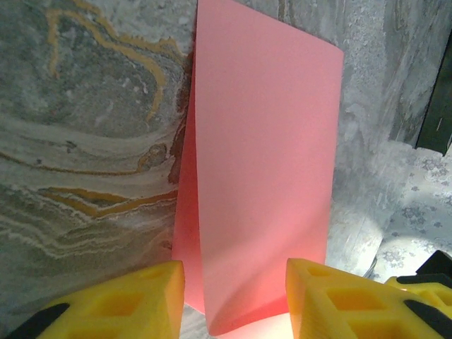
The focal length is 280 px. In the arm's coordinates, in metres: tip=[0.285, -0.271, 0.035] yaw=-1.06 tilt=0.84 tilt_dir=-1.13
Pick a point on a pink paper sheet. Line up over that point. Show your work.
Pink paper sheet: pixel (255, 197)
Spot straight below the gripper: (208, 256)
Offset right in the image ≈ 0.027 m
Offset up in the image ≈ 0.012 m
Image right, in the arm's axes = (cos(yaw), sin(yaw)) = (cos(-1.06), sin(-1.06)) = (0.489, -0.872)
Image up, in the arm's axes = (-sin(yaw), cos(yaw)) = (0.872, 0.489)
Move = offset right * image right + offset up * image up = 0.027 * (0.489, -0.872) + 0.012 * (0.872, 0.489) = (0.024, -0.018) m
Goal = tip + move = (0.285, -0.271) + (0.024, -0.018) = (0.309, -0.289) m
Length of the move = sqrt(0.024^2 + (-0.018)^2) = 0.030 m
Lined up before the move (within 0.02 m)? 0.030 >= 0.02, so no
